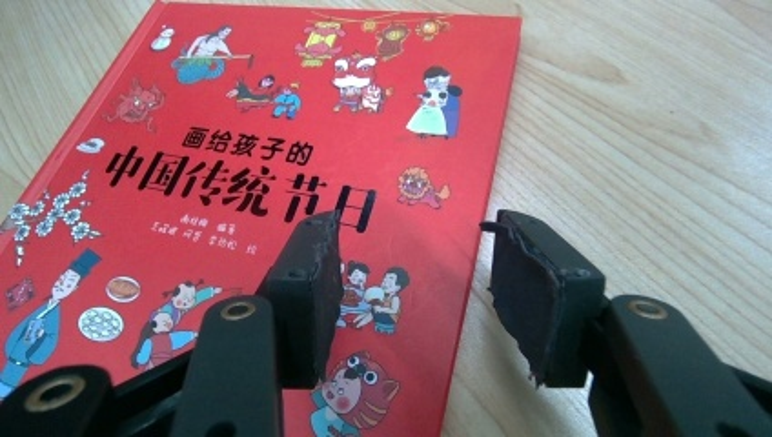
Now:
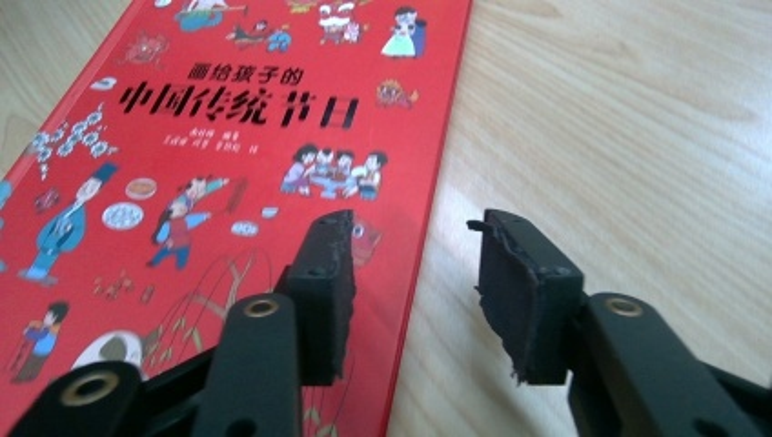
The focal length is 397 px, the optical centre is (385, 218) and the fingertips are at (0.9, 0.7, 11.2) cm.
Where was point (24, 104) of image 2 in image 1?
[11, 157]
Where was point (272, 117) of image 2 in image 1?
[274, 207]
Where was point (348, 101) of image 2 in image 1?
[365, 192]
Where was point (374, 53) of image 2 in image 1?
[397, 129]
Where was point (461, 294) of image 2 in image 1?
out of view
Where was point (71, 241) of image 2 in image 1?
[42, 351]
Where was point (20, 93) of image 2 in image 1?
[7, 143]
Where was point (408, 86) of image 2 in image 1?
[438, 178]
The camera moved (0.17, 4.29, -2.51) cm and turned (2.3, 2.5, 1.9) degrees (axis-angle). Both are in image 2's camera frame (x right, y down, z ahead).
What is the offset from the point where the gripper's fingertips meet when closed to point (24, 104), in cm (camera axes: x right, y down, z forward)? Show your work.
Match in image 1: (11, 157)
Lens distortion: small
Corrected for the turn = (11, 157) rotated by (-2.3, -2.5, -1.9) degrees = (-23, 184)
Disparity in y = 184 - 104 = 80 px
Pixels from centre = 184 - 218 = -34 px
Depth = (focal length * move down - pixels from centre * move ahead) / disparity = (397 * 4.29 - (-34) * (-2.51)) / 80 = (1703.13 - 85.34) / 80 = 1617.79 / 80 = 20.2 cm
Right of the camera = (x - centre x) * depth / focal length = (24 - 385) * 20.2 / 397 = -18.4 cm
Down from the camera = (y - centre y) * depth / focal length = (104 - 218) * 20.2 / 397 = -5.8 cm
Offset = (right, down, depth) - fingertips = (-18.4, -5.8, 20.2) - (0.9, 0.7, 11.2) = (-19.3, -6.5, 9.0) cm
Between the fingers? no
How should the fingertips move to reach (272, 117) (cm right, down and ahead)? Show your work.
Match in image 1: (274, 207)
Lens distortion: small
Corrected for the turn = (274, 207) rotated by (-2.3, -2.5, -1.9) degrees = (255, 227)
Disparity in y = 227 - 117 = 110 px
Pixels from centre = 227 - 218 = 9 px
Depth = (focal length * move down - pixels from centre * move ahead) / disparity = (397 * 4.29 - 9 * (-2.51)) / 110 = (1703.13 - (-22.59)) / 110 = 1725.72 / 110 = 15.7 cm
Right of the camera = (x - centre x) * depth / focal length = (272 - 385) * 15.7 / 397 = -4.5 cm
Down from the camera = (y - centre y) * depth / focal length = (117 - 218) * 15.7 / 397 = -4.0 cm
Offset = (right, down, depth) - fingertips = (-4.5, -4.0, 15.7) - (0.9, 0.7, 11.2) = (-5.4, -4.7, 4.5) cm
Between the fingers? no
